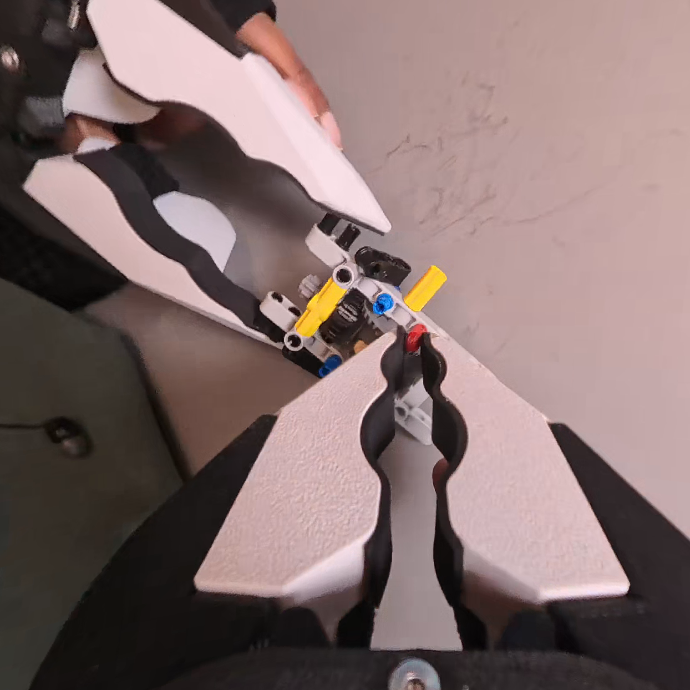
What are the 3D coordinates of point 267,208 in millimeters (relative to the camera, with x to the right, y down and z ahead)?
(-36, -67, 240)

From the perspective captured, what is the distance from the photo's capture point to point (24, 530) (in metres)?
0.21

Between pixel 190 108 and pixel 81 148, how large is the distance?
5.5cm

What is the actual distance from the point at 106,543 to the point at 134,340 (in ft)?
0.42

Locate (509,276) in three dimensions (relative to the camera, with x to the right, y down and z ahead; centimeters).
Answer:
(6.4, -2.6, 16.5)

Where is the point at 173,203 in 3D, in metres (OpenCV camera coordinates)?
(-0.068, -0.057, 0.203)

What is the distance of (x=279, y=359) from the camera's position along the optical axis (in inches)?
9.24

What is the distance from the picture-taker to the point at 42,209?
17.9 centimetres

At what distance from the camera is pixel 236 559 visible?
69 millimetres

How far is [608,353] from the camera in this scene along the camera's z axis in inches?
5.63

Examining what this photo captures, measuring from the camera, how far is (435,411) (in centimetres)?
11.4

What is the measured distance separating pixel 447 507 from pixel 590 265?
11.7 centimetres

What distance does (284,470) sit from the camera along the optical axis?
8.4 centimetres

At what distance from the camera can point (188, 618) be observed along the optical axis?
2.43 inches

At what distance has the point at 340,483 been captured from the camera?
8.0 cm
